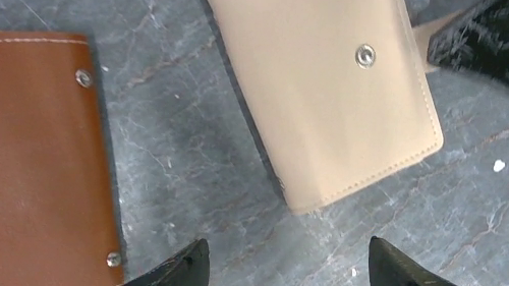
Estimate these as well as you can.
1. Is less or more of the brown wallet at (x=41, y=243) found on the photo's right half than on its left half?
Less.
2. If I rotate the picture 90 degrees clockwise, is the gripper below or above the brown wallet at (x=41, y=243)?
Below.
